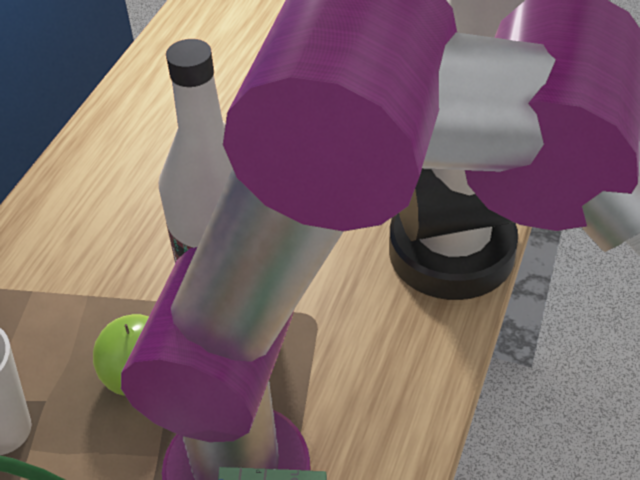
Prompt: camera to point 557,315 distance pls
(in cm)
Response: approx. 189.7 cm

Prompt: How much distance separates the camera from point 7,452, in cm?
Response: approx. 78.3 cm

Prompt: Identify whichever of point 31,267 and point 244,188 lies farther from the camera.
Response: point 31,267

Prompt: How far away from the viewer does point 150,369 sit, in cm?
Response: approx. 57.2 cm

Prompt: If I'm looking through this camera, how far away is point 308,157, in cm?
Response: approx. 40.8 cm

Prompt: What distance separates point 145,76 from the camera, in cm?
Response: approx. 110.7 cm

